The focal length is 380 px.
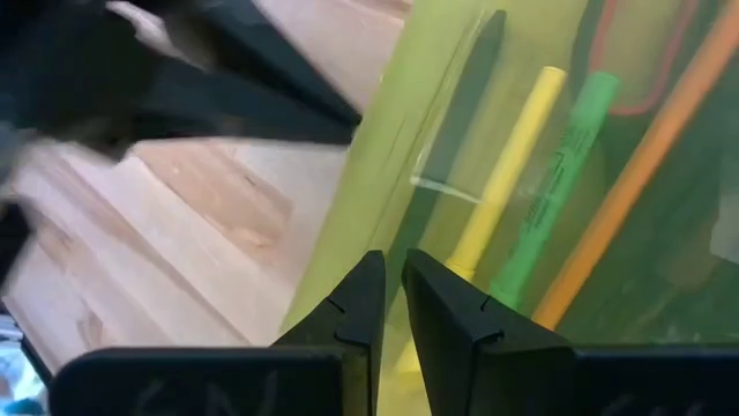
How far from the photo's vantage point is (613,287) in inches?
4.08

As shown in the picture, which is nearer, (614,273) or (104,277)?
(614,273)

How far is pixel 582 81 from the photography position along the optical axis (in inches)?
3.92

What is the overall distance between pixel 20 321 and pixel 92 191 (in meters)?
0.154

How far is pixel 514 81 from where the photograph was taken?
0.106 m

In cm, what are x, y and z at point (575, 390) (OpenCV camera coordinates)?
(2.1, 1.8, 3.8)

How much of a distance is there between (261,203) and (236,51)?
89 millimetres

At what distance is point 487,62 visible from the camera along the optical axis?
10.8cm

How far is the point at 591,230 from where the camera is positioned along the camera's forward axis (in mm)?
104

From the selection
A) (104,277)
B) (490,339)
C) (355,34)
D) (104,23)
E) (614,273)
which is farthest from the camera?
(104,277)

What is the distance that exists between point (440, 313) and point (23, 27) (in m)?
0.105

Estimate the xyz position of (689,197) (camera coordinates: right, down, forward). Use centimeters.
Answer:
(8.2, -0.3, 9.5)

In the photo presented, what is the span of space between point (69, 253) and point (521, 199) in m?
0.289

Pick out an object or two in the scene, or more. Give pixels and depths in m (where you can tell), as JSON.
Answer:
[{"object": "red scissors handle", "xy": [647, 105], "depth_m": 0.095}, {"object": "yellow pencil", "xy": [508, 173]}, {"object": "orange pencil", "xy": [647, 151], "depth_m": 0.097}, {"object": "dark pen", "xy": [468, 93]}, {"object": "green marker", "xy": [566, 173], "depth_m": 0.104}]

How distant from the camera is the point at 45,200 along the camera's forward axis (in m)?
0.261

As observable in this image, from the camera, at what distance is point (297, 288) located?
0.567 ft

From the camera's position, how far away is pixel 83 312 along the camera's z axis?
0.829 feet

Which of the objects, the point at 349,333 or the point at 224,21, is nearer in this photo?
the point at 349,333
